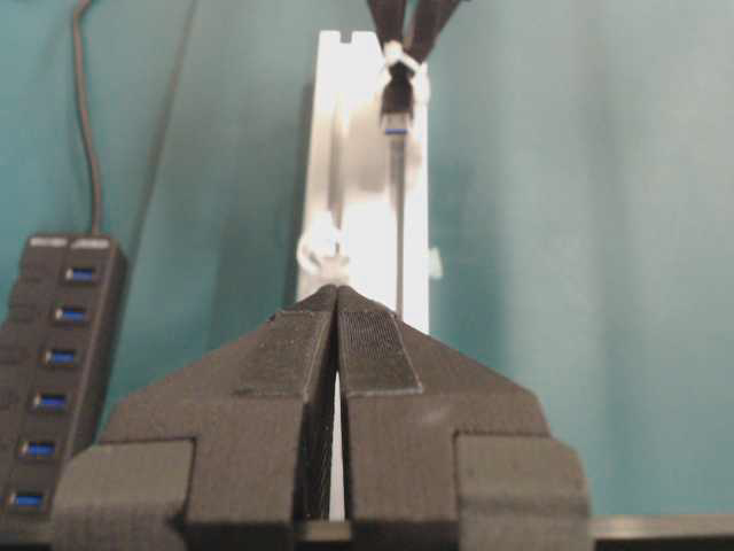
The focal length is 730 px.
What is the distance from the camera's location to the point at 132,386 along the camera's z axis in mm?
332

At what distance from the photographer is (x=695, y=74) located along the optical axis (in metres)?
0.43

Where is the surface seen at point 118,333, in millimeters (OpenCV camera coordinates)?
(-111, 29, 345)

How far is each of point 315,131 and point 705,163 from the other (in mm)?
212

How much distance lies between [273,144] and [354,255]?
91 millimetres

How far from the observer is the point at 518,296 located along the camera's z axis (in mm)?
355

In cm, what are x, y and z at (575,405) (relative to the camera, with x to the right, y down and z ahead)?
(10.0, 6.0, 32.8)

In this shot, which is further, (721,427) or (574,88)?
(574,88)

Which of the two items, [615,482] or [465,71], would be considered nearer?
[615,482]

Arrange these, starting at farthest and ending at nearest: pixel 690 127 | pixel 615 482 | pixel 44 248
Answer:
pixel 690 127 > pixel 44 248 > pixel 615 482

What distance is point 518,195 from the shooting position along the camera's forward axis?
1.261 feet

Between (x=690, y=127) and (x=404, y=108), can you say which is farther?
(x=690, y=127)

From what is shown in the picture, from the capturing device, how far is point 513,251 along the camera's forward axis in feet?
1.21

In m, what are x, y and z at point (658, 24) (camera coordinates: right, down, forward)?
(0.188, -0.151, 0.446)

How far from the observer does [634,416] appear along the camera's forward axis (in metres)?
0.33

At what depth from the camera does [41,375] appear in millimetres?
321

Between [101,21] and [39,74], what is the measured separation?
5.2cm

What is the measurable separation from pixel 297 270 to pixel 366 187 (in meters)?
0.06

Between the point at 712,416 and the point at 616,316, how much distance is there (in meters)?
0.06

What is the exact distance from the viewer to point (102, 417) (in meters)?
0.33

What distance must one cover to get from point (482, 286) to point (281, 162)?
0.416ft

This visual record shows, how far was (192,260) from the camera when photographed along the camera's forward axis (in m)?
0.36

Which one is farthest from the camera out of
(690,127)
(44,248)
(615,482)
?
(690,127)
